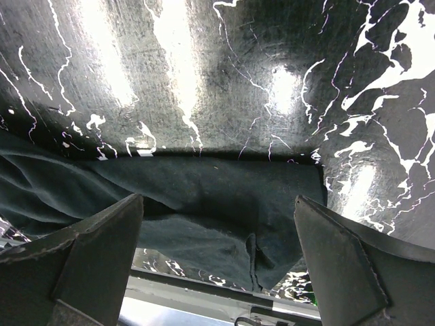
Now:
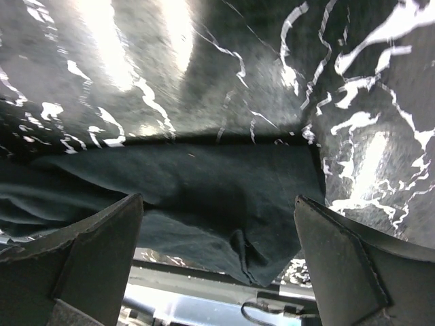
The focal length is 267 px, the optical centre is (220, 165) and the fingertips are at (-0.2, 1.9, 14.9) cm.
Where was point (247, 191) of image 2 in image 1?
[261, 201]
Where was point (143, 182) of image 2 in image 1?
[168, 189]
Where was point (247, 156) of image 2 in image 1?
[264, 170]
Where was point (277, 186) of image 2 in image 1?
[288, 197]
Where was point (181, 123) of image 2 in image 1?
[210, 140]
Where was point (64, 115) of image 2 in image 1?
[105, 125]
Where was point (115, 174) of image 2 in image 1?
[144, 180]
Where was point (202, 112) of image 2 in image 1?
[230, 132]
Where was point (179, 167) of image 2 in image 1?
[202, 177]
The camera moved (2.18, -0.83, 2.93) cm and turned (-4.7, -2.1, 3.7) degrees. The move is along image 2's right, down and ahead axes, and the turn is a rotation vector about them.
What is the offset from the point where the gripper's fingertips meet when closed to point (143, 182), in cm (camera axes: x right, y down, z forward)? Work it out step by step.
Match in image 1: (168, 189)
Lens distortion: small
Without the rotation = (168, 189) rotated by (4.7, 2.1, -3.7) degrees = (179, 170)
Parallax in x = 179 - 143 = 36 px
Pixels from centre = 179 - 220 = -41 px
Depth = (focal length * move right - pixels from centre * move ahead) / parallax = (267 * 2.18 - (-41) * 2.93) / 36 = (582.06 - (-120.13)) / 36 = 702.19 / 36 = 19.5 cm
Right of the camera = (x - centre x) * depth / focal length = (143 - 220) * 19.5 / 267 = -5.6 cm
Down from the camera = (y - centre y) * depth / focal length = (182 - 165) * 19.5 / 267 = 1.2 cm
From the fingertips = (right, down, depth) - fingertips = (-5.6, 1.2, 19.5) - (-0.2, 1.9, 14.9) = (-5.4, -0.7, 4.6) cm
Between the fingers? no
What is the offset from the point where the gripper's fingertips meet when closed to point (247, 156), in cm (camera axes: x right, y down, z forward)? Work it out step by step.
Match in image 1: (264, 170)
Lens distortion: small
Without the rotation = (264, 170) rotated by (4.7, 2.1, -3.7) degrees = (274, 145)
Parallax in x = 274 - 247 = 27 px
Pixels from centre = 274 - 220 = 54 px
Depth = (focal length * move right - pixels from centre * move ahead) / parallax = (267 * 2.18 - 54 * 2.93) / 27 = (582.06 - 158.22) / 27 = 423.84 / 27 = 15.7 cm
Right of the camera = (x - centre x) * depth / focal length = (247 - 220) * 15.7 / 267 = 1.6 cm
Down from the camera = (y - centre y) * depth / focal length = (156 - 165) * 15.7 / 267 = -0.5 cm
From the fingertips = (right, down, depth) - fingertips = (1.6, -0.5, 15.7) - (-0.2, 1.9, 14.9) = (1.8, -2.4, 0.8) cm
Between the fingers? no
